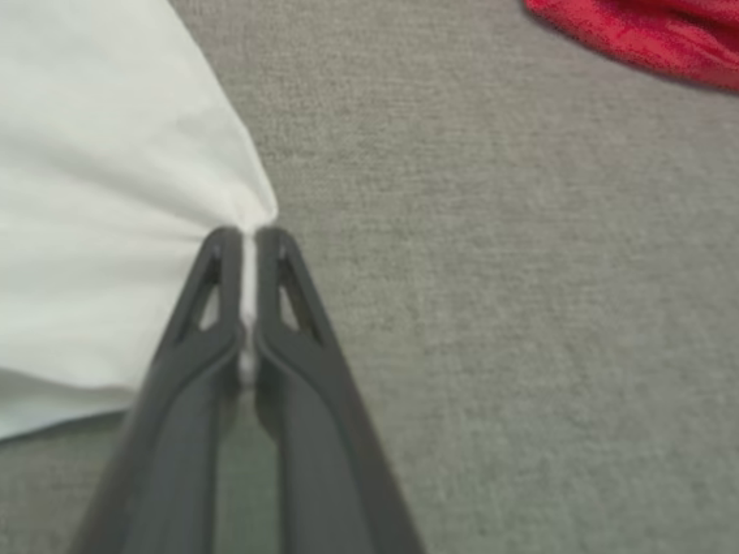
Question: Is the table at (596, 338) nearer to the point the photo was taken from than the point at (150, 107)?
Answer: No.

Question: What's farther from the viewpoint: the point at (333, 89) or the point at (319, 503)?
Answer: point at (333, 89)

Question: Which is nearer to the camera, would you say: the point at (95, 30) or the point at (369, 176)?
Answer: point at (95, 30)

